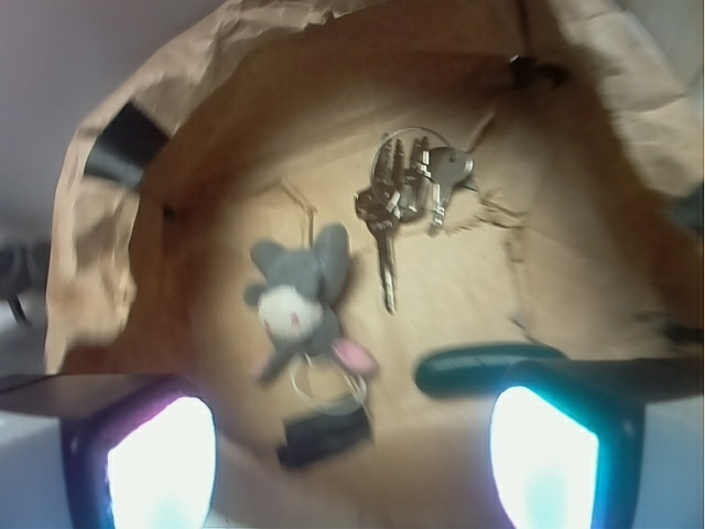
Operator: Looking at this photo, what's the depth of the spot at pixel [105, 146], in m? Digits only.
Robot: 0.170
